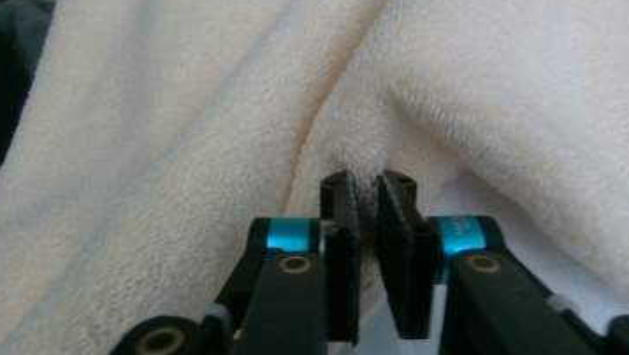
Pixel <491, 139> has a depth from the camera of 97 millimetres.
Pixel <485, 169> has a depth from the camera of 105 millimetres.
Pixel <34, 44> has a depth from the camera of 253 millimetres.
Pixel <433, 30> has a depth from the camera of 109 millimetres.
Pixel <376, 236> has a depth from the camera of 98 millimetres.
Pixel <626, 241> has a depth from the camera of 93 millimetres.
